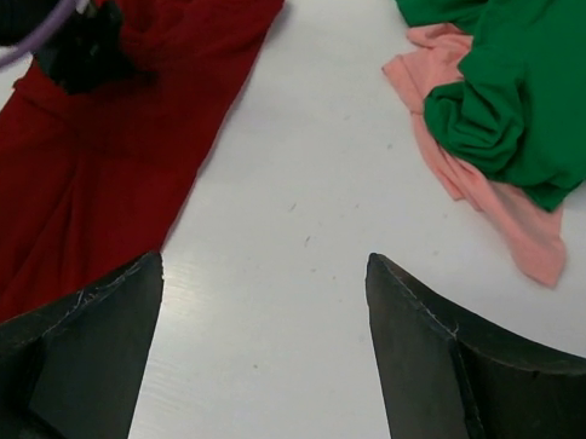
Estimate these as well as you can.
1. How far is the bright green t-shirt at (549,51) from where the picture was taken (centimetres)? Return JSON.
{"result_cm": 42.7}
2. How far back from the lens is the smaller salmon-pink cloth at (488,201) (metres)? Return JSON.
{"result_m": 0.447}
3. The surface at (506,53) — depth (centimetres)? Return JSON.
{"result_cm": 42.8}
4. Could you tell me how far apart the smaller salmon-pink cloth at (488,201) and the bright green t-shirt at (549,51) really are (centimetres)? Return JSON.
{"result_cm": 14.5}
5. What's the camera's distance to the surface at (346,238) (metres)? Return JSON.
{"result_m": 0.457}
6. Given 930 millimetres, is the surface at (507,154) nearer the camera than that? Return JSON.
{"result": true}
